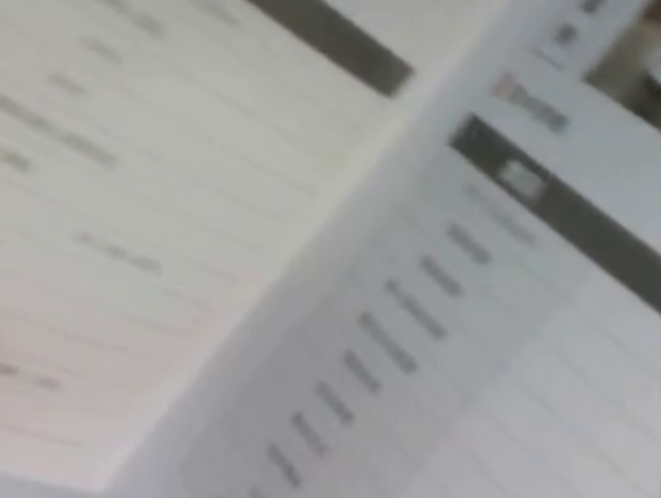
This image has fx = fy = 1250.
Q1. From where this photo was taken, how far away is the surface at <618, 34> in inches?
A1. 9.0 inches.

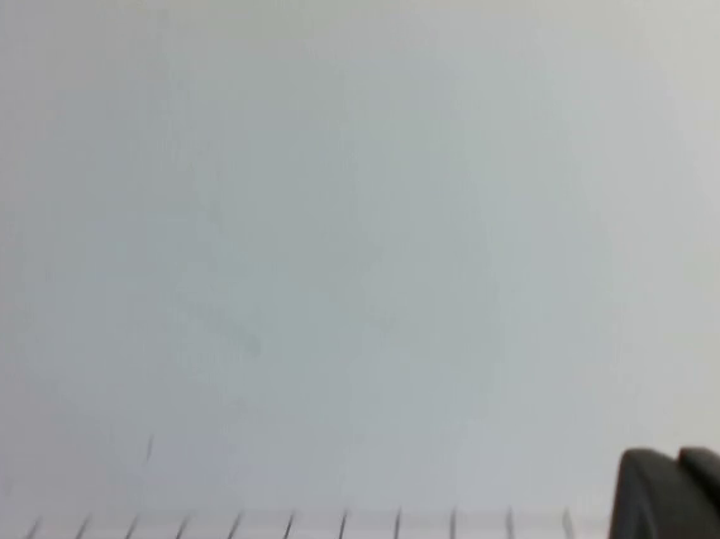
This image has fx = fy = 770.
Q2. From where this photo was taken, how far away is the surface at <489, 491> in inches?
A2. 25.3 inches.

